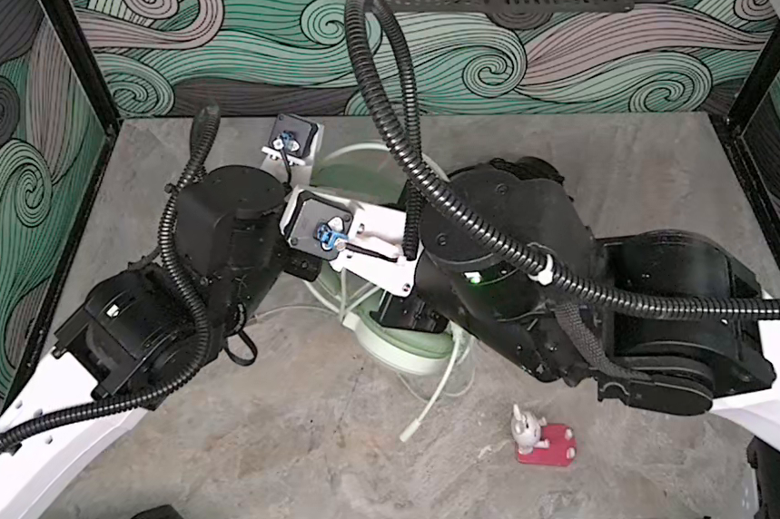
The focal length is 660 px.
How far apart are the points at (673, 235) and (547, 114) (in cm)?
95.6
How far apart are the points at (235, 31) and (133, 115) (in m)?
0.298
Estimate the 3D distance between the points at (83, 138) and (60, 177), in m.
0.106
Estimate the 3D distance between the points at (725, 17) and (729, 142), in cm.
25.5
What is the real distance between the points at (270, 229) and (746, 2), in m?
0.992
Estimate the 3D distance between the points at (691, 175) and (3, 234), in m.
1.121
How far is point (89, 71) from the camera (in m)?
1.174
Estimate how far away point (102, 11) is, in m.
1.116
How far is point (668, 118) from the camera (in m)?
1.273
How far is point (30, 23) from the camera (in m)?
1.031
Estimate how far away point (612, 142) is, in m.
1.221
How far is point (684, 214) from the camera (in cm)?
112.2
